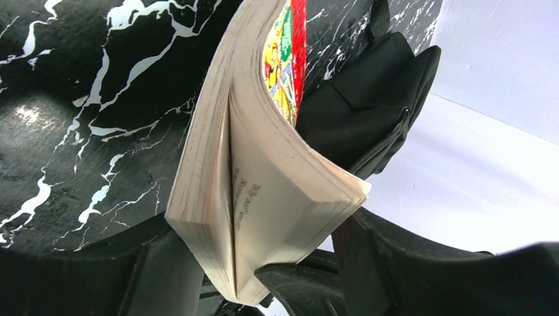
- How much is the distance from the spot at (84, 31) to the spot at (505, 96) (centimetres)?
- 91.1cm
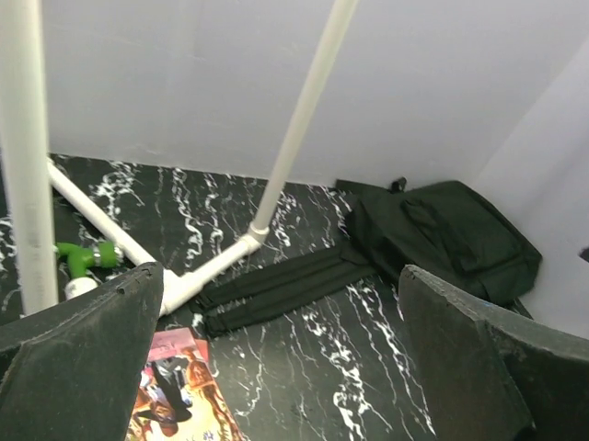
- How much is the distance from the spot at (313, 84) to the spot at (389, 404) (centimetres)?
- 46.7cm
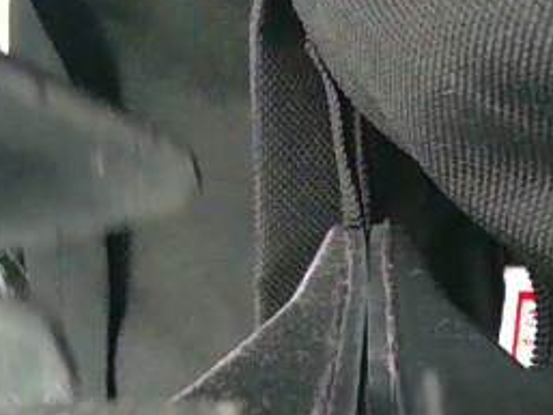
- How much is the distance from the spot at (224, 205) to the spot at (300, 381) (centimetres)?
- 19.6cm
